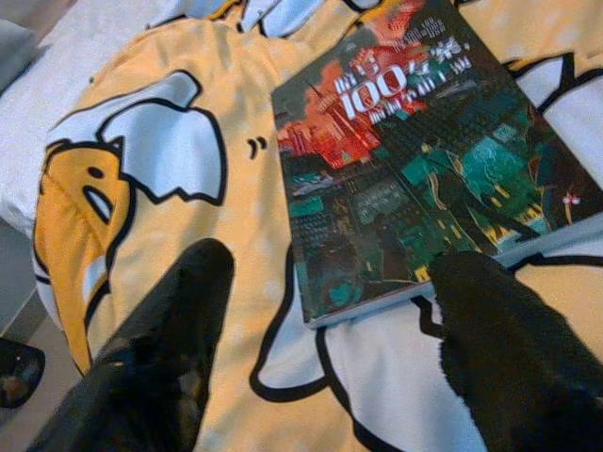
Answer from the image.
### Tell me how far into the scene the point at (x=558, y=238) sits, measured from the camera. In cm, please. Number only.
14.7

### Tell me how far into the scene the point at (x=228, y=411) sits, measured from the camera. In cm, please. Number only.
18.2

### Tell me how far into the scene the point at (x=389, y=429) sits, measured from the camera. In cm, please. Number only.
14.5

